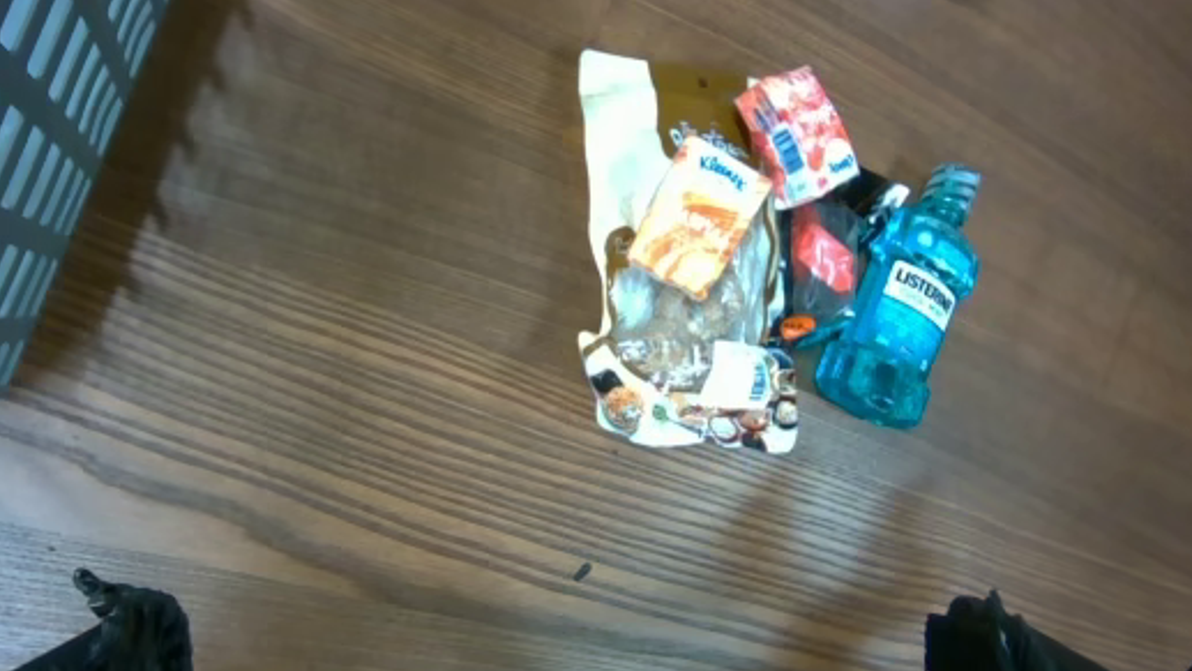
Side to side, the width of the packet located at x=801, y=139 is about 5 centimeters.
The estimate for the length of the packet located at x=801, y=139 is 7 centimeters.
